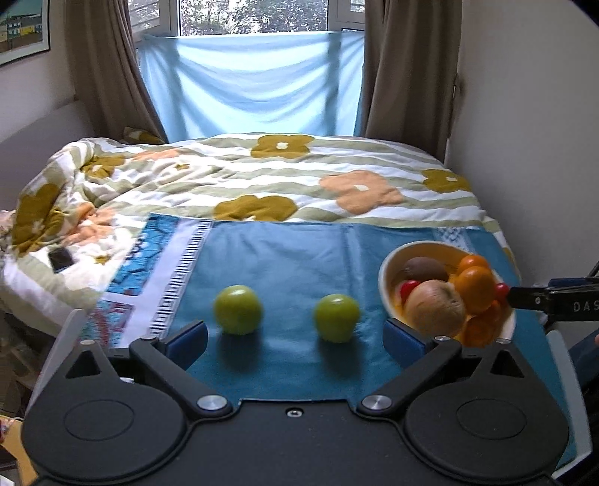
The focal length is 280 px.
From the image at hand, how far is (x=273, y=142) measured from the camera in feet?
4.011

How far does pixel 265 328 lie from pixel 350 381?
0.118 meters

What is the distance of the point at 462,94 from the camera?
1.085 meters

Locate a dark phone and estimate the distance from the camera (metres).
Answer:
(60, 260), 0.668 metres

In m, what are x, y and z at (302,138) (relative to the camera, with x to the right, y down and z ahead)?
(0.036, -0.574, 1.237)

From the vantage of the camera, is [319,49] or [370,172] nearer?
[370,172]

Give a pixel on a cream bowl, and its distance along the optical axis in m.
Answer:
(386, 279), 0.343 m

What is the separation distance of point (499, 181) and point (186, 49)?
177.1 centimetres

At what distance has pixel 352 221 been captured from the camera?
32.48 inches

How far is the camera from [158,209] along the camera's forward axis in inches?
34.67

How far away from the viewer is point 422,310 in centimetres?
26.3

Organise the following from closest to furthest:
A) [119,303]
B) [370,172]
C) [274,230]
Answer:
1. [119,303]
2. [274,230]
3. [370,172]

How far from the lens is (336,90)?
1.409 m

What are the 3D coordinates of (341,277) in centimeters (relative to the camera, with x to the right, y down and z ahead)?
(6.5, 2.6, 38.4)

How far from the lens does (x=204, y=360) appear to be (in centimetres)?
28.8

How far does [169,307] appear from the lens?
1.118ft

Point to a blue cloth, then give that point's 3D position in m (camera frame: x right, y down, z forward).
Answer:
(285, 262), at (-0.014, 0.004, 0.406)

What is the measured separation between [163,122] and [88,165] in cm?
68.4

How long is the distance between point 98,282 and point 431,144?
67.00 inches

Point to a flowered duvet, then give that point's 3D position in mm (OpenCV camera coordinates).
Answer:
[285,176], at (-36, -304, 993)
